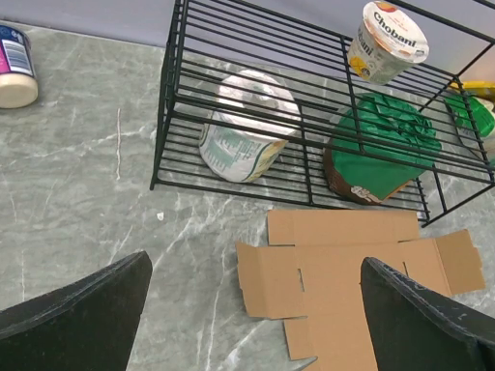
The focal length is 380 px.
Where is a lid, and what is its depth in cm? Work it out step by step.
Location: (395, 32)
Opposite edges: (366, 5), (424, 58)
Size in pixels = sqrt((424 - 366)^2 + (58 - 5)^2) = 79 px
True size ≈ 9.3 cm
Distance = focal length * true size / size in pixels = 380 * 9.3 / 79 = 44.7 cm
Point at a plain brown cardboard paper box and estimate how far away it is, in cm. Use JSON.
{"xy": [301, 279], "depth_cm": 48.5}
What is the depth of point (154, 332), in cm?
39.3
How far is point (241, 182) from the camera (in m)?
0.491
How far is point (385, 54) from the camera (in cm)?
42.8
